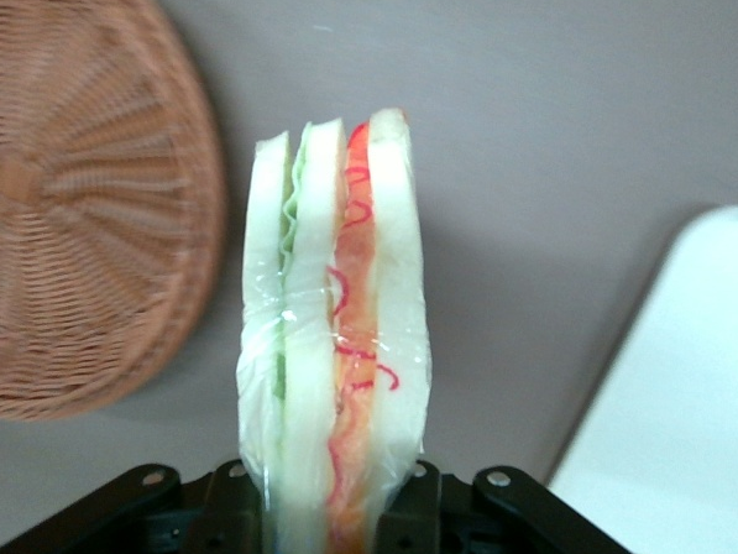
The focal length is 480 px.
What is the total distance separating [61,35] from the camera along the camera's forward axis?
284mm

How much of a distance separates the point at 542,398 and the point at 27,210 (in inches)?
14.10

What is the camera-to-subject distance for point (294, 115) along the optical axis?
290 millimetres

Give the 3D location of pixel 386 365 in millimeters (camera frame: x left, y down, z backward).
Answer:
(-4, 20, -107)

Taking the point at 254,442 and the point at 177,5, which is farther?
the point at 177,5

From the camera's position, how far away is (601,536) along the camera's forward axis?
91mm

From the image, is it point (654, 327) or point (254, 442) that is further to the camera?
point (654, 327)

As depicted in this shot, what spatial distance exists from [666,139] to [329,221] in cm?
24.7

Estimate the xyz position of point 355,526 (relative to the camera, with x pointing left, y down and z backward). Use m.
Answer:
(0.003, 0.052, -0.100)

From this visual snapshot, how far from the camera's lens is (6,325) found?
0.335 meters

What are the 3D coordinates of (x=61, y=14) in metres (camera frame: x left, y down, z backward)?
(0.178, -0.152, -0.281)

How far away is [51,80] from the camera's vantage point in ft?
0.953

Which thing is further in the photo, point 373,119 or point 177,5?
point 177,5

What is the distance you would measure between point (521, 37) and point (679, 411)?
254 mm

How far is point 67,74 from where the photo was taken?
28.9 centimetres

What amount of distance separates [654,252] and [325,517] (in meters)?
0.270

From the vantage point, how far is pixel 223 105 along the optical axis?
292mm

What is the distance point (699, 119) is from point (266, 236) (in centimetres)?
27.2

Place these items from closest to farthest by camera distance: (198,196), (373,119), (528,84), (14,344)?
(373,119), (198,196), (528,84), (14,344)

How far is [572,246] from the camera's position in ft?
0.958

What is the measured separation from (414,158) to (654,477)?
0.877 feet

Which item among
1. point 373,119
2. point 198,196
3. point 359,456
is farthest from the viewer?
point 198,196

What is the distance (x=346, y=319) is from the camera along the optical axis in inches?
4.24
